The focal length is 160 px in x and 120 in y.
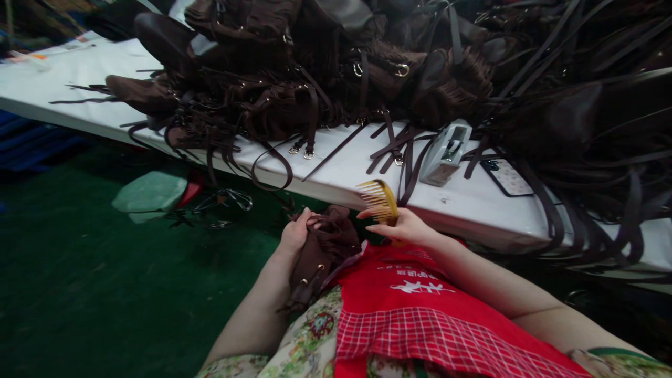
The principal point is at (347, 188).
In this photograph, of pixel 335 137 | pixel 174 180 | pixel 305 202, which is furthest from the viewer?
pixel 305 202

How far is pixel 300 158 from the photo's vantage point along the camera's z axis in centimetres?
50.7

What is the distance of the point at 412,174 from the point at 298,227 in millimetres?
354

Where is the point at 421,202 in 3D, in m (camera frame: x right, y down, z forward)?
(0.191, 0.048, 0.427)

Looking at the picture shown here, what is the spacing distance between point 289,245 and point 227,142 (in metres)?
0.453

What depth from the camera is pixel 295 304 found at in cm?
24.6

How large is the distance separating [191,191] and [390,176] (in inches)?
35.70

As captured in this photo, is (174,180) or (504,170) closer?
(504,170)

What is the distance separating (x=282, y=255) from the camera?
0.307m

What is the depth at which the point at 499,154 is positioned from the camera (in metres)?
0.530

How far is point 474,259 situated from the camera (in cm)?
26.5

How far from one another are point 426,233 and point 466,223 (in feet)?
0.801

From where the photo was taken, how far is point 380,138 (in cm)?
55.4

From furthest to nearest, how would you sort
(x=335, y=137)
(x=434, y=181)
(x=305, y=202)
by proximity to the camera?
(x=305, y=202), (x=335, y=137), (x=434, y=181)

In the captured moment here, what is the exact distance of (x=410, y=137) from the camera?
546 millimetres

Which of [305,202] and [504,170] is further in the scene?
[305,202]

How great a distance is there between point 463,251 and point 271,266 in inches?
13.25

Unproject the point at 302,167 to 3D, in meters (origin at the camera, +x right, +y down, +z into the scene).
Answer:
(-0.135, -0.086, 0.493)

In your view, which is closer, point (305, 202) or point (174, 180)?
point (174, 180)

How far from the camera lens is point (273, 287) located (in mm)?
292

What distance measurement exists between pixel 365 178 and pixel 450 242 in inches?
10.84

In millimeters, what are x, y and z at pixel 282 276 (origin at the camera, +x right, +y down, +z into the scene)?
(-119, 212, 299)

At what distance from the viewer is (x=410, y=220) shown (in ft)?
0.929
